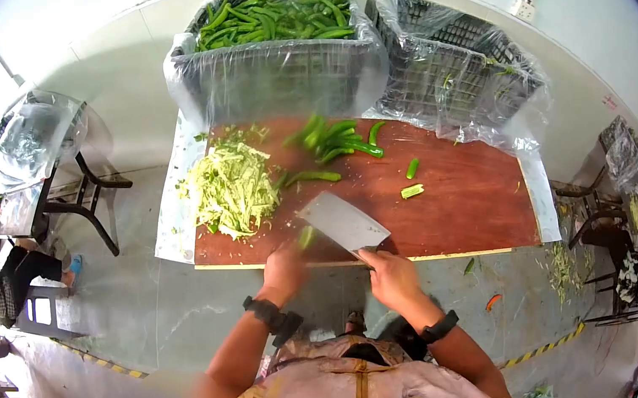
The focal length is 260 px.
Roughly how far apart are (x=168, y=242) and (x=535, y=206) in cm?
107.5

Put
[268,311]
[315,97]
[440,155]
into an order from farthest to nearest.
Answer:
[440,155] > [315,97] > [268,311]

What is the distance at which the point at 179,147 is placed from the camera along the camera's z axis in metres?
0.65

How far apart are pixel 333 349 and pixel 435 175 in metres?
0.52

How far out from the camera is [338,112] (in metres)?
0.67

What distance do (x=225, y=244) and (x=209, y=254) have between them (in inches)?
1.75

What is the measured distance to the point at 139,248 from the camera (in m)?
1.21

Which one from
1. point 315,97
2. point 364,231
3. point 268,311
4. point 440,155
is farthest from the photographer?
point 440,155

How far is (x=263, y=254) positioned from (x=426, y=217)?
39.8 centimetres

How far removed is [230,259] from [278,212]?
0.491 feet

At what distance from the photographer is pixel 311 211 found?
55.8cm

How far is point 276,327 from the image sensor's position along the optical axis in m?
0.40

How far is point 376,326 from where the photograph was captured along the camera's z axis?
3.570ft

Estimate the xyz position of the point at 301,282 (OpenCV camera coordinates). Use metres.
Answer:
(-0.079, 0.385, 1.155)

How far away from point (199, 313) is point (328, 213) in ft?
3.09

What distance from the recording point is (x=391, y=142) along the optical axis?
68.6cm

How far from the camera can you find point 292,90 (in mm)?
588

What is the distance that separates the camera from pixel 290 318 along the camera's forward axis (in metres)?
0.41

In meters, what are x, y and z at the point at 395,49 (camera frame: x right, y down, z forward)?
(0.177, -0.357, 0.520)

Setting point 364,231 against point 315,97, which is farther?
point 315,97

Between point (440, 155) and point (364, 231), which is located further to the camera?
point (440, 155)

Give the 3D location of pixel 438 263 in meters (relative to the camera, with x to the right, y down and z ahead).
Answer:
(0.656, 0.338, 1.286)

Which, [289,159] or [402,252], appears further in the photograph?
[289,159]
